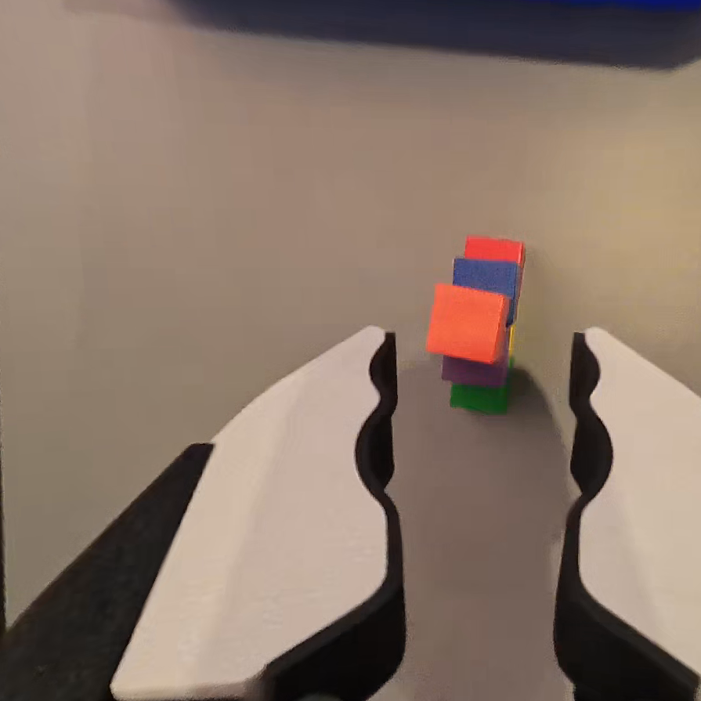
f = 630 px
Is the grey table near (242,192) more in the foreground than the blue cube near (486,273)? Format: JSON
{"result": false}
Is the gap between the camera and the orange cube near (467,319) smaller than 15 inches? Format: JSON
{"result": true}
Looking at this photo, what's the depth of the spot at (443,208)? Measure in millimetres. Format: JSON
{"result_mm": 299}
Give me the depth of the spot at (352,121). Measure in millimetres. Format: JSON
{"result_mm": 311}
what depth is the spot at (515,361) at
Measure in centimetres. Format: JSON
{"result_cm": 29.3}
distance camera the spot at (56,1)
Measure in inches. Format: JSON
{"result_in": 13.9}
